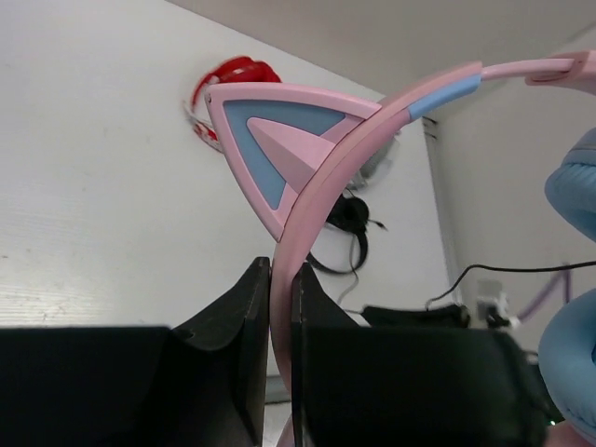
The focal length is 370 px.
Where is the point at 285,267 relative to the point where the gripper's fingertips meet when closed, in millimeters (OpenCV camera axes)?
(2, -3, -30)

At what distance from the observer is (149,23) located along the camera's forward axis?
0.674 metres

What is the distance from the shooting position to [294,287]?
112 mm

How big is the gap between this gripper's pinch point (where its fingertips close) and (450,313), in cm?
36.6

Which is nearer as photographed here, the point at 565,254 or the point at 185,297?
the point at 185,297

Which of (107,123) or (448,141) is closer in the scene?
(107,123)

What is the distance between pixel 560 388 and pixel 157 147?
611 mm

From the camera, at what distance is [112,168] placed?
56.6 cm

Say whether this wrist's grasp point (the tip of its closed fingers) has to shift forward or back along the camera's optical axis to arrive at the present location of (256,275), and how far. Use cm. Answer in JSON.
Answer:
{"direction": "back", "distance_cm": 2.9}

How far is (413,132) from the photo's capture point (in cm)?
100.9

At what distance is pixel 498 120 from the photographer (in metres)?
0.955

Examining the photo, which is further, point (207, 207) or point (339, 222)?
point (339, 222)

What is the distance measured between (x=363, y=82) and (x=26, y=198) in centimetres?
78.0

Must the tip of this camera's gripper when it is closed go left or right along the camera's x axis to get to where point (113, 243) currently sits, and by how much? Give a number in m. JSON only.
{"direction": "left", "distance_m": 0.266}

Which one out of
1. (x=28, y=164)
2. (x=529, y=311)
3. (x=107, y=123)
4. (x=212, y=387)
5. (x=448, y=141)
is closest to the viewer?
(x=212, y=387)

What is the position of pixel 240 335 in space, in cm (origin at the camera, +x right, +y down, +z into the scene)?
(-1.1, 2.1, 7.1)

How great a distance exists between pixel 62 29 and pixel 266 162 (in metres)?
0.674

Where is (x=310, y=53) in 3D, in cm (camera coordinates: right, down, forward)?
(2.9, -40.2, 84.4)

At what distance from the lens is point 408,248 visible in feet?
2.825

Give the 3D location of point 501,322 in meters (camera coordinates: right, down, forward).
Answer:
(0.220, 0.103, 0.391)

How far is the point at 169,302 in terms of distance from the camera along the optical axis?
0.552 metres

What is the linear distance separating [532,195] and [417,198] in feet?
0.849

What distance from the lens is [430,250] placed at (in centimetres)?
90.0

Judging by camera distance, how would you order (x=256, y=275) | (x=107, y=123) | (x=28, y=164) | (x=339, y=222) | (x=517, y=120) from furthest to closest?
(x=517, y=120) → (x=339, y=222) → (x=107, y=123) → (x=28, y=164) → (x=256, y=275)

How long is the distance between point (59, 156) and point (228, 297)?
1.824ft

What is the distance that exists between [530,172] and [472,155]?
0.174 meters

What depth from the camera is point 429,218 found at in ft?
3.068
